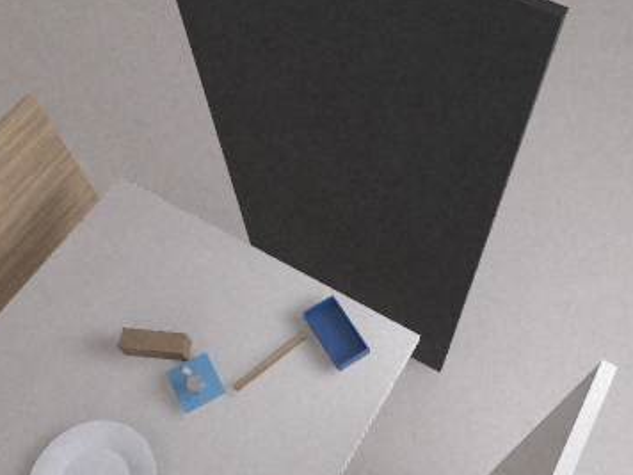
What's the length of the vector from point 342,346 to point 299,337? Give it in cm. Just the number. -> 7
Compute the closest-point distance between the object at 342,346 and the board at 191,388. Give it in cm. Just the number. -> 16
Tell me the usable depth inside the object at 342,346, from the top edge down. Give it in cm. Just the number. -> 2
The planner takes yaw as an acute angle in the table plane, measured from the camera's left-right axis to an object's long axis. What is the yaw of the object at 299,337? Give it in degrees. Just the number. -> 39
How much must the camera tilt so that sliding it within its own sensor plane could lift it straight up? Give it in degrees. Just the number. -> 61
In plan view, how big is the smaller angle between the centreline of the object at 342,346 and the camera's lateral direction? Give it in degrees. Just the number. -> 59
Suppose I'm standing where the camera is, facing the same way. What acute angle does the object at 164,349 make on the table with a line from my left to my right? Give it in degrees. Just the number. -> 7
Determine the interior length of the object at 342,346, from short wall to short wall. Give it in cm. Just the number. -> 10
